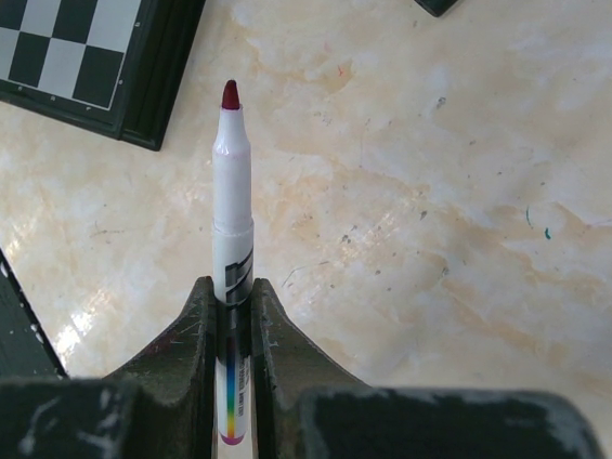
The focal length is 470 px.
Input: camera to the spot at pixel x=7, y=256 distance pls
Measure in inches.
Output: 13.9in
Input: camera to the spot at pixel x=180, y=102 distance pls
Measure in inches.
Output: 11.8in
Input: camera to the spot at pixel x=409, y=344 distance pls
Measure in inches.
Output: 9.5in
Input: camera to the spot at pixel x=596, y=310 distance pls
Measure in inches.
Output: 8.5in
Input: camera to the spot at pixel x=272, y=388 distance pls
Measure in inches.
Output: 2.7in
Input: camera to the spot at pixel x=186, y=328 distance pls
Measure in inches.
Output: 3.9in
